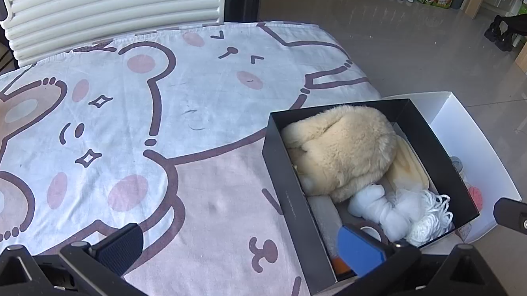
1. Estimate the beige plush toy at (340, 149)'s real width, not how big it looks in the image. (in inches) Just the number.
3.5
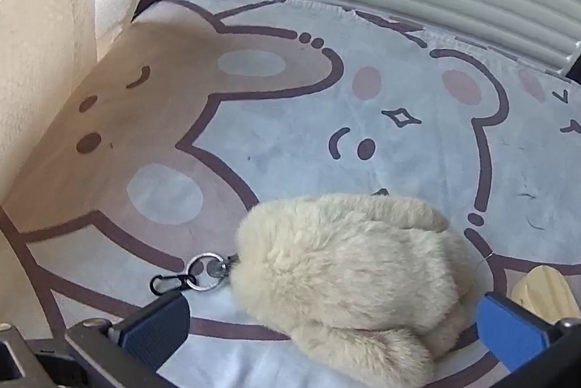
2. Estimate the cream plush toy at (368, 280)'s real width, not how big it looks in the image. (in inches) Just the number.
5.8
